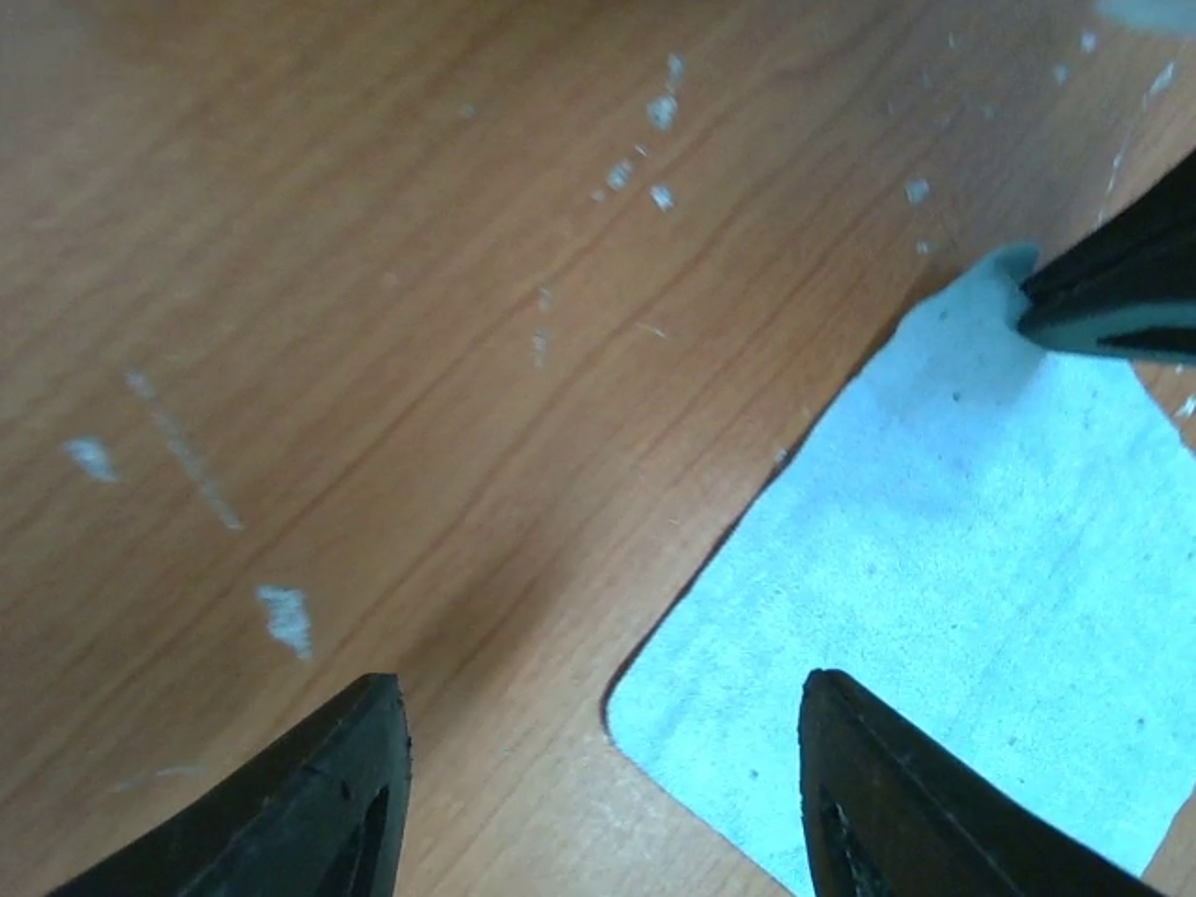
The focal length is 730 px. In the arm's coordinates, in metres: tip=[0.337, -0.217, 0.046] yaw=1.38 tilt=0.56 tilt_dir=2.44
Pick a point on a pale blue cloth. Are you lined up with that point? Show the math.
Pale blue cloth: pixel (974, 541)
Spot straight below the gripper: (540, 656)
Offset right in the image ~ 0.096 m
Offset up in the image ~ 0.019 m
Image right, in the arm's axes = (cos(yaw), sin(yaw)) = (cos(1.38), sin(1.38)) = (0.190, 0.982)
Image up, in the arm's axes = (-sin(yaw), cos(yaw)) = (-0.982, 0.190)
Move = offset right * image right + offset up * image up = 0.096 * (0.190, 0.982) + 0.019 * (-0.982, 0.190) = (0.000, 0.098) m
Target = tip + move = (0.337, -0.217) + (0.000, 0.098) = (0.337, -0.119) m
Length of the move = sqrt(0.000**2 + 0.098**2) = 0.098 m
Lined up (within 0.02 m)? 0.098 >= 0.02, so no
